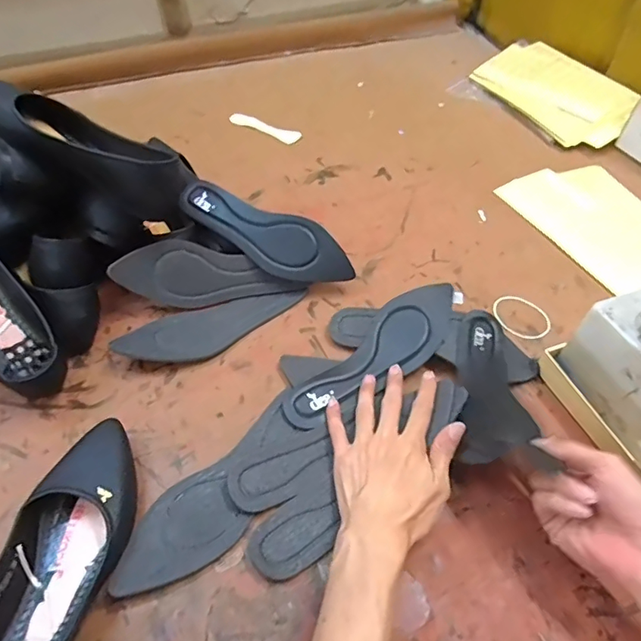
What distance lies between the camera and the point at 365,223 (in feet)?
2.44

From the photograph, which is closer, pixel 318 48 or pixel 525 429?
pixel 525 429

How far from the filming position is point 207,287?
61.3 centimetres

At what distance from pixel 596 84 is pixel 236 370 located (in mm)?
907

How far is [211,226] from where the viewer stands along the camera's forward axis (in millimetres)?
622

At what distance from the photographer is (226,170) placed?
80.9 cm

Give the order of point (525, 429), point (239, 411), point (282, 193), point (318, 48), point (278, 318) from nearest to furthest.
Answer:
1. point (525, 429)
2. point (239, 411)
3. point (278, 318)
4. point (282, 193)
5. point (318, 48)

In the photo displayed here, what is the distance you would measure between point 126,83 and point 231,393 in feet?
2.57

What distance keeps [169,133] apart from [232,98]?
14.5 centimetres

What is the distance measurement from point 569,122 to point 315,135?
0.48 metres

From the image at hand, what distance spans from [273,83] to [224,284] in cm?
60.1

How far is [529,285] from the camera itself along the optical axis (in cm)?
66.2

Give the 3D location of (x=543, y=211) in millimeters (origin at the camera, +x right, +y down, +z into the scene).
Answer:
(352, -173, 771)

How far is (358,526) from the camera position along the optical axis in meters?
0.40

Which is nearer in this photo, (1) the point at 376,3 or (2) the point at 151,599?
(2) the point at 151,599

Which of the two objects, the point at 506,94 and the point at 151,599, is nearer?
the point at 151,599

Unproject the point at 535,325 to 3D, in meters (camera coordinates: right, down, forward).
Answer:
(0.269, 0.006, 0.611)

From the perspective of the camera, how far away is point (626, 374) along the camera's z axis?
46.2 cm

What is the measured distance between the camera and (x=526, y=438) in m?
0.45

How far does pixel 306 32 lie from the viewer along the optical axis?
3.750ft

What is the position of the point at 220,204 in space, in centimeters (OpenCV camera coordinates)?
(-12.8, -15.0, 63.0)

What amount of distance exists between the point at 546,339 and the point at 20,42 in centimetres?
105.9

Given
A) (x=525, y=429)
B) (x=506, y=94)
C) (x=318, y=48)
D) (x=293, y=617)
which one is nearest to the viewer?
(x=293, y=617)
